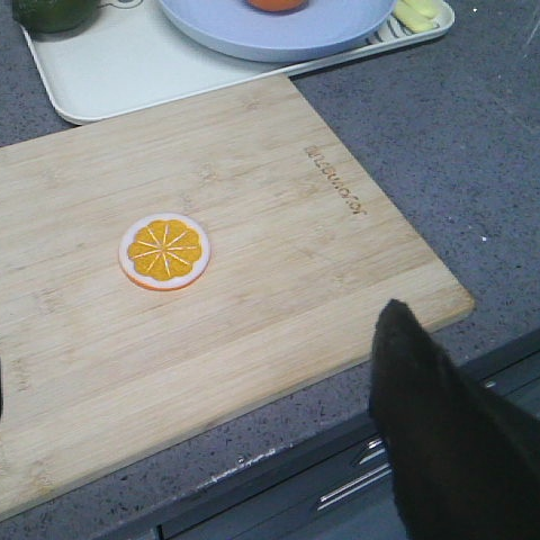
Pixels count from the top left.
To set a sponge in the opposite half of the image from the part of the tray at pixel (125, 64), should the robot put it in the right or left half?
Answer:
Right
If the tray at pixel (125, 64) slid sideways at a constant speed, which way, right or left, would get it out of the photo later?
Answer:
Right
